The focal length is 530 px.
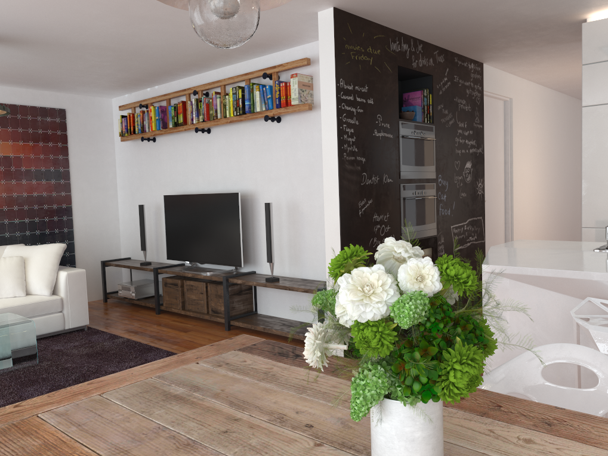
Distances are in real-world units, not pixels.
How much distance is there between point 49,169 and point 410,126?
419cm

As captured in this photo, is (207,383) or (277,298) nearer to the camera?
(207,383)

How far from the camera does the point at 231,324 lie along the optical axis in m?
4.89

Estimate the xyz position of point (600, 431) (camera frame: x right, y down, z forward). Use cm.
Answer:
(63, 43, 113)

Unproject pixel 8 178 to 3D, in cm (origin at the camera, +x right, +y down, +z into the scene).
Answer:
(-323, -54, 577)

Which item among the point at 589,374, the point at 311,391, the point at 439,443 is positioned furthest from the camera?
the point at 589,374

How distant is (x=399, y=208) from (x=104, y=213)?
13.2 feet

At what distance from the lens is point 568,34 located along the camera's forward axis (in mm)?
4472

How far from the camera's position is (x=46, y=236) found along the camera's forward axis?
609cm

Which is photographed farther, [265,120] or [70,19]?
[265,120]

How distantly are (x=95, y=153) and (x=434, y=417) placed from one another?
6.38 m

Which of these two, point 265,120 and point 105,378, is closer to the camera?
point 105,378

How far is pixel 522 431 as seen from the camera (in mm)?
1140

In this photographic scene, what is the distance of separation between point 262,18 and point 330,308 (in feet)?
10.6

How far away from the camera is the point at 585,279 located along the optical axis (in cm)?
231

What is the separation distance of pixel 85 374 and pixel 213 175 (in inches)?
94.1

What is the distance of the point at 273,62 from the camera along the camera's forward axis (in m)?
4.76

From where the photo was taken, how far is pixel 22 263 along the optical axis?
15.8 ft

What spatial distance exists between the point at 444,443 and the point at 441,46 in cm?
428

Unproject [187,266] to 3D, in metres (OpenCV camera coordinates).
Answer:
(-1.27, 0.42, 5.78)

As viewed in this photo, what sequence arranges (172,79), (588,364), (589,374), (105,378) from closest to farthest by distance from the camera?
1. (105,378)
2. (588,364)
3. (589,374)
4. (172,79)

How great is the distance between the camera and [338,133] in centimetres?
367

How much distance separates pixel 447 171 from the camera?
4.88 m
